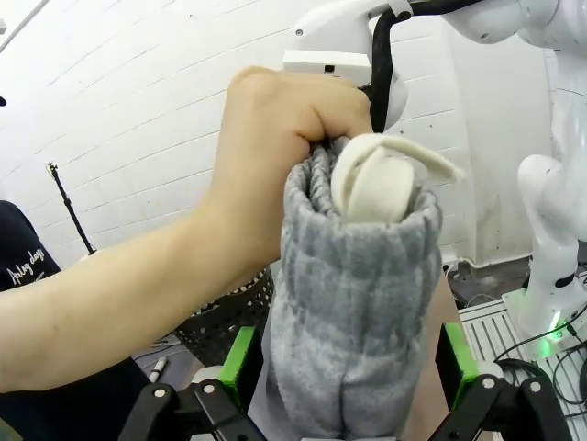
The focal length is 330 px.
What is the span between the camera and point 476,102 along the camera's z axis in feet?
4.919

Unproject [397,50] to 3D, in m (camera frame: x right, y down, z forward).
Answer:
(0.539, -0.891, 1.485)

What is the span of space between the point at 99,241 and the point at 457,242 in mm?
2529

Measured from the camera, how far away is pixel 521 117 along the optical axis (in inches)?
57.73

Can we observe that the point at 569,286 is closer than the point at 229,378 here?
No

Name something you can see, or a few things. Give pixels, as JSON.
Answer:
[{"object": "white drawstring", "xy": [376, 179]}]

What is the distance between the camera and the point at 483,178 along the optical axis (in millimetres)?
1677

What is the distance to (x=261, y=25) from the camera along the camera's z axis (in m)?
1.508

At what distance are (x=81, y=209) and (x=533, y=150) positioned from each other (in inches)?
120.88

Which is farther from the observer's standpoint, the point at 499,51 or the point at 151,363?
the point at 151,363

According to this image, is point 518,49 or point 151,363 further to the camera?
point 151,363

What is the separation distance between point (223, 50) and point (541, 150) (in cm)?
189.3

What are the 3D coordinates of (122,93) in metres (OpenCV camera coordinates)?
(-1.042, -0.805, 1.738)

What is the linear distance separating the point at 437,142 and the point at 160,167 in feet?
5.315

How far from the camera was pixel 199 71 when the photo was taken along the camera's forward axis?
164.4 cm

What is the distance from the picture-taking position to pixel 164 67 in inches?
64.95

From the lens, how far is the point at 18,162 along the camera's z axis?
205.4 centimetres

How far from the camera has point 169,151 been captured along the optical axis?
185.6 centimetres
